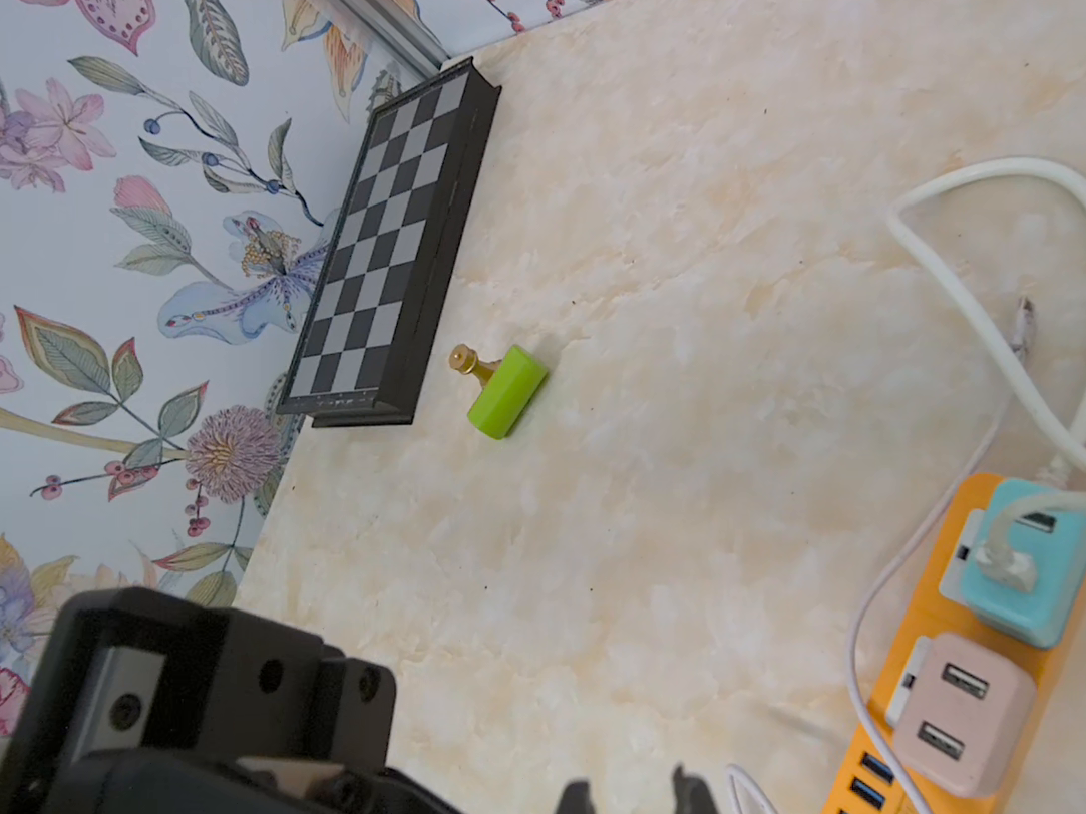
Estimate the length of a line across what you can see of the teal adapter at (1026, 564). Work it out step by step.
Physical size ≈ 3.6 cm
Edge pixels: (1002, 630), (1046, 513)
Apparent size = √((1046 − 1002)² + (630 − 513)²) = 125 px
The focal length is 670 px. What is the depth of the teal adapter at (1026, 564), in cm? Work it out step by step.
Depth = focal length × physical size / apparent size = 670 × 3.6 / 125 = 19.3 cm
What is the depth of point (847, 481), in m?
0.320
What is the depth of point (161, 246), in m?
0.608
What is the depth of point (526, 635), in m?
0.407
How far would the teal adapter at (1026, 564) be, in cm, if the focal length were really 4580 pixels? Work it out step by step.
Depth = focal length × physical size / apparent size = 4580 × 3.6 / 125 = 131.9 cm
